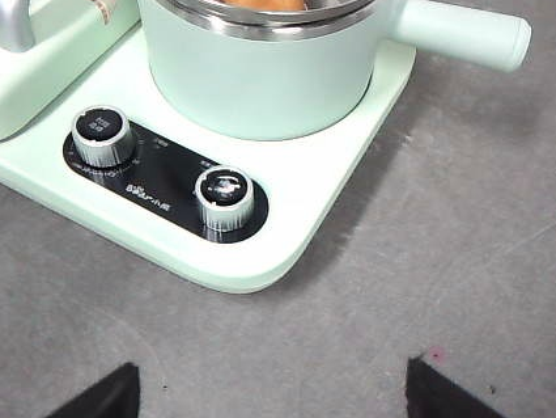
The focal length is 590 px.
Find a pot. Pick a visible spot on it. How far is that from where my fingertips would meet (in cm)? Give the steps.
Where the fingertips would meet: pixel (276, 380), depth ≈ 12.3 cm
Pot: pixel (251, 74), depth ≈ 32.7 cm
Ahead = object depth − fingertip depth = 32.7 − 12.3 = 20.4 cm
Right of the fingertips ≈ -1.2 cm
Down from the fingertips ≈ -12.1 cm
Distance = √(ahead² + right² + down²) = √(20.4² + (-1.2)² + (-12.1)²) = 23.7 cm
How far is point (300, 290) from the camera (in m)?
0.381
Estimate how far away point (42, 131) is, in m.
0.364
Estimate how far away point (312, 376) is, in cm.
35.1
